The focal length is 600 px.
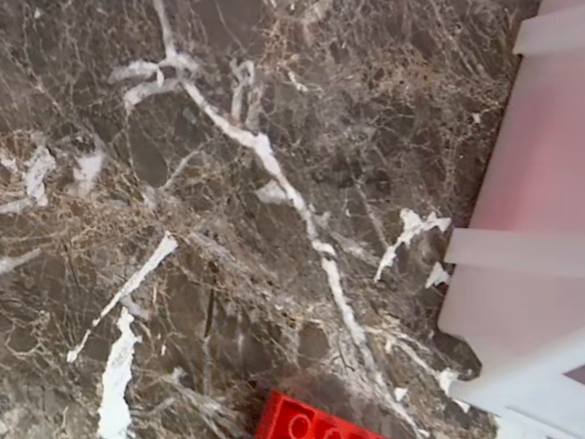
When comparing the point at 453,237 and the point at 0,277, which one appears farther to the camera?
the point at 453,237

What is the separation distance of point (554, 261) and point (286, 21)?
0.122 m

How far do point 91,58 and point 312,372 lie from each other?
0.143 metres

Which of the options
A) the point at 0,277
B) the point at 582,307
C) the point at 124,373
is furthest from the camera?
the point at 582,307

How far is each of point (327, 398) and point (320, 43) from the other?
0.131 m

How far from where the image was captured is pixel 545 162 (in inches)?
11.05

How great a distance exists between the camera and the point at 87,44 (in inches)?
7.62

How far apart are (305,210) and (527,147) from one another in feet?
0.316

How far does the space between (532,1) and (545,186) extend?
0.089 metres

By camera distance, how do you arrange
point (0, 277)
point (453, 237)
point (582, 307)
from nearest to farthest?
point (0, 277)
point (582, 307)
point (453, 237)

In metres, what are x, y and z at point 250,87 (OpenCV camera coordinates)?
(-0.018, -0.046, 0.233)

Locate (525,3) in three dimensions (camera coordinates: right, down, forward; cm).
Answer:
(9.2, -8.8, 31.7)

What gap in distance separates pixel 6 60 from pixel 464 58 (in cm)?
19.6

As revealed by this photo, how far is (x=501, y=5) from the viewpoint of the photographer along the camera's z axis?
30.9 centimetres

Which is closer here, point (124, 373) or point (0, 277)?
point (0, 277)

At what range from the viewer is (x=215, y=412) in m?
0.228

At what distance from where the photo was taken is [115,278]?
0.202 metres

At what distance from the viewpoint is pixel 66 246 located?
191 mm

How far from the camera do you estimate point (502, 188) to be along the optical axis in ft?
0.962

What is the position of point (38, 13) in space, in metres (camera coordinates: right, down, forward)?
(-0.081, -0.063, 0.183)

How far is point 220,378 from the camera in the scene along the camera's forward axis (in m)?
0.229

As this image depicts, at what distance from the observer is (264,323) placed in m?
0.240

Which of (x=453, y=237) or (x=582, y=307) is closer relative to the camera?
(x=582, y=307)
